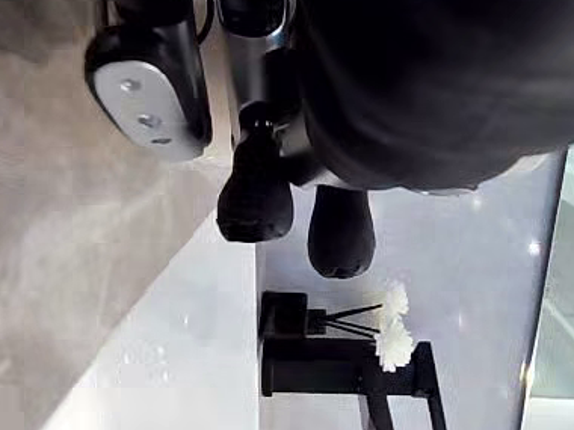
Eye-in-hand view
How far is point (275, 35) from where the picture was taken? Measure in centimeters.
roughly 10.4 centimeters
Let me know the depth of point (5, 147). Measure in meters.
roughly 0.147 meters
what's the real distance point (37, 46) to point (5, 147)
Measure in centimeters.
roughly 3.3 centimeters
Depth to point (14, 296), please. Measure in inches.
roughly 7.4 inches
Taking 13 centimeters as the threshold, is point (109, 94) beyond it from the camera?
no
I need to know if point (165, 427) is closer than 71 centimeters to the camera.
yes
